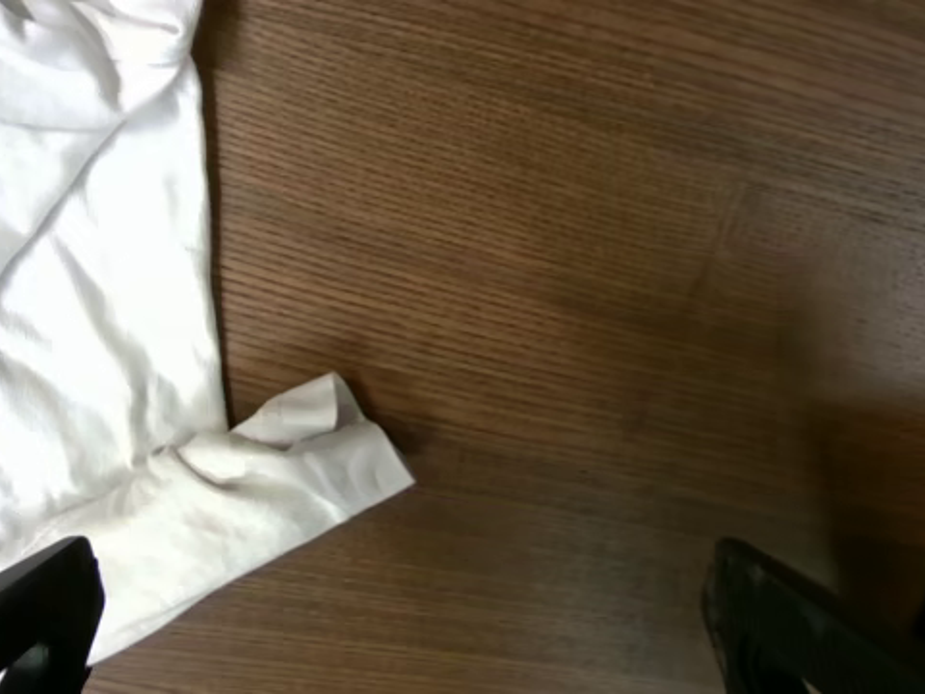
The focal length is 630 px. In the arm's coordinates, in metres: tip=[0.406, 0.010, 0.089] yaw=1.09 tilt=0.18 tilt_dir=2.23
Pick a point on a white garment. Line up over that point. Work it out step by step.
White garment: pixel (10, 423)
Where the gripper would land: (381, 365)
Offset right in the image ≈ -0.107 m
Offset up in the image ≈ -0.013 m
Image right, in the arm's axes = (cos(yaw), sin(yaw)) = (cos(1.09), sin(1.09)) = (0.462, 0.887)
Image up, in the arm's axes = (-sin(yaw), cos(yaw)) = (-0.887, 0.462)
Move = offset right × image right + offset up × image up = -0.107 × (0.462, 0.887) + (-0.013) × (-0.887, 0.462) = (-0.038, -0.101) m
New position = tip + move = (0.406, 0.010) + (-0.038, -0.101) = (0.368, -0.091) m
Distance to move = √((-0.038)² + (-0.101)²) = 0.108 m
Already lined up (within 0.02 m)? 0.108 ≥ 0.02, so no
